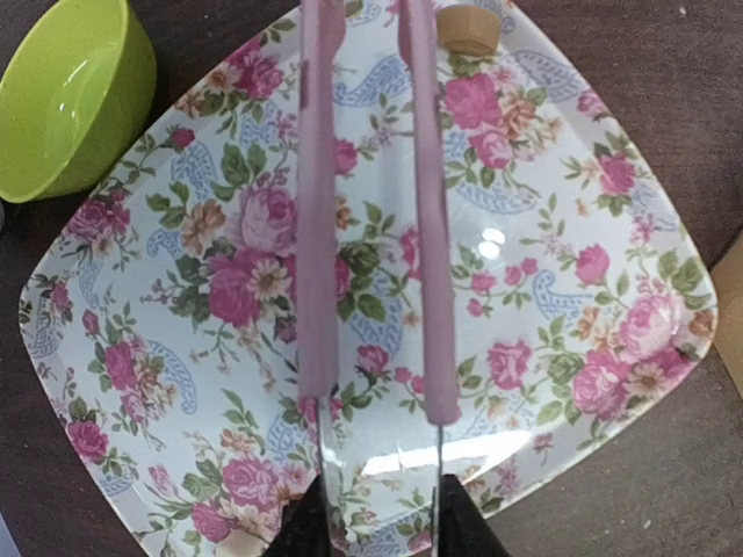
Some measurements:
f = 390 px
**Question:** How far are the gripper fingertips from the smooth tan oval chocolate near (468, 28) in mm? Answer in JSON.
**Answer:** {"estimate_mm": 155}

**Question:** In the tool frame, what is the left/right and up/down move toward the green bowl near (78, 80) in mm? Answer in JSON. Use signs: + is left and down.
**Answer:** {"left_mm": 180, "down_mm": -133}

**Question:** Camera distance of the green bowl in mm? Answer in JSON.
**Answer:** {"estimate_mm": 159}

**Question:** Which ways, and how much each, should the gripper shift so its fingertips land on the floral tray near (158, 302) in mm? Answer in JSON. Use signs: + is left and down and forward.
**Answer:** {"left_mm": 104, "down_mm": -16, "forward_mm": 79}

